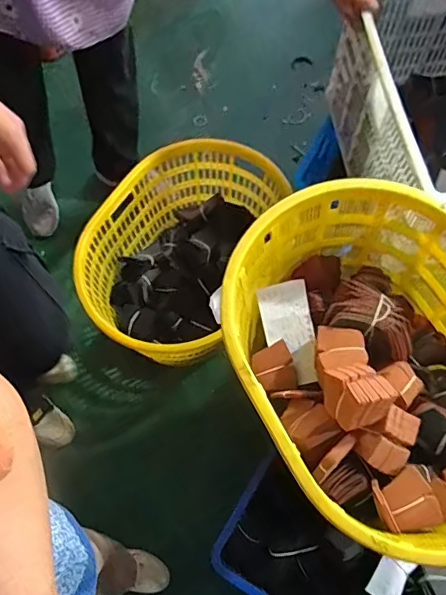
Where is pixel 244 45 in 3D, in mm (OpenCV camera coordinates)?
(78, -871, 1942)

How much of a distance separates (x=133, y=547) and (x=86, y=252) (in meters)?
0.758

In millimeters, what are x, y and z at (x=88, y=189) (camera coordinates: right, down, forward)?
(-449, -342, 1739)

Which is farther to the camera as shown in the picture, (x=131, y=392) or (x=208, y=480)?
(x=131, y=392)

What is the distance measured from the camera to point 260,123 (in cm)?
180.4

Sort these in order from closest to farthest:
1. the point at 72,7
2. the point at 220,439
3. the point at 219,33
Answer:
the point at 72,7, the point at 220,439, the point at 219,33

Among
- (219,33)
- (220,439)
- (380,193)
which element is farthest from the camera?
(219,33)

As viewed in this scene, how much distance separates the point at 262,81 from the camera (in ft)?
6.115

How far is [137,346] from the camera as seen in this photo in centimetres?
117.8

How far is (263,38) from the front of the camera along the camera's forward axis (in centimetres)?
195.8

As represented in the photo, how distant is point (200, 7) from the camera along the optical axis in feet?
6.536

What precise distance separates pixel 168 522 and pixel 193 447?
206 mm

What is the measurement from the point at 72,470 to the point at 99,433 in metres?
0.123

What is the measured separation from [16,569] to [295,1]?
2191 mm

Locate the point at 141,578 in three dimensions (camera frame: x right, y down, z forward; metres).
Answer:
(-0.208, 0.708, 1.123)

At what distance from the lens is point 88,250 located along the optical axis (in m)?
1.264

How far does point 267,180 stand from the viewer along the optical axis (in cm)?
143.9

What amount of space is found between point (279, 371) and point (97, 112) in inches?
35.77

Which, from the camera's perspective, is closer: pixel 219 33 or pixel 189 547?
pixel 189 547

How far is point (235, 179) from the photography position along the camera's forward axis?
1457 millimetres

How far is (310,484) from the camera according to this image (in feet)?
2.163

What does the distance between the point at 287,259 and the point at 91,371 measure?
710 mm

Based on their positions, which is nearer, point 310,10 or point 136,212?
point 136,212
